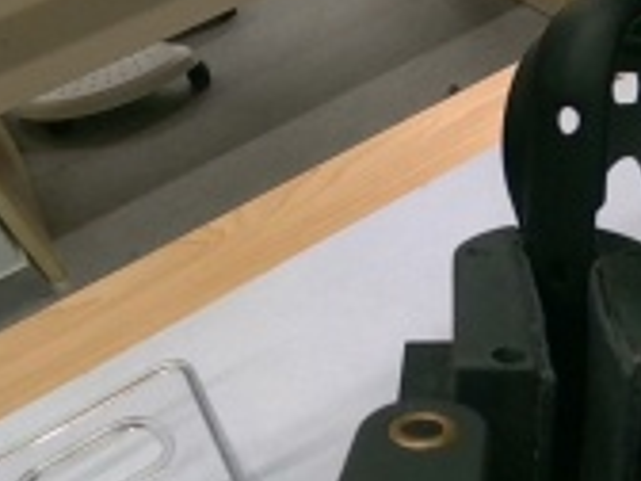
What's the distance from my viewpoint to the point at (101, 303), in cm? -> Around 50.9 cm.
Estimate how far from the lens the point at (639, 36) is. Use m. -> It's roughly 0.112 m from the lens.
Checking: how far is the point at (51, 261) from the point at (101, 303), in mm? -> I get 1128 mm.
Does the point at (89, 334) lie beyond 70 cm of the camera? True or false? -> False.
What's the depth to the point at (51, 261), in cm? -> Its depth is about 158.3 cm.
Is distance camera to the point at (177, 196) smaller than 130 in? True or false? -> True.
